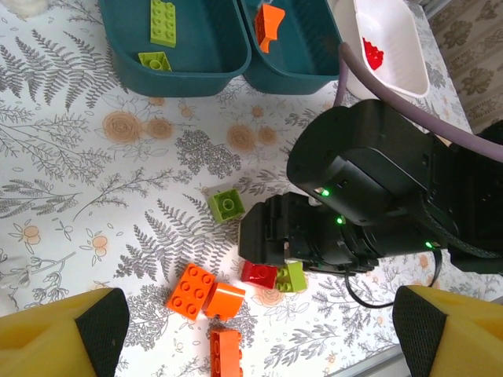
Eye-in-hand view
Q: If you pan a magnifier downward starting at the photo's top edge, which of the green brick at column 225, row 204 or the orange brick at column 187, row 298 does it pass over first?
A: the green brick
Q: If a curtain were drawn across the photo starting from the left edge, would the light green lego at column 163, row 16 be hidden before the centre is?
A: yes
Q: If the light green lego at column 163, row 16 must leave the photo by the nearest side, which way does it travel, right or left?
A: left
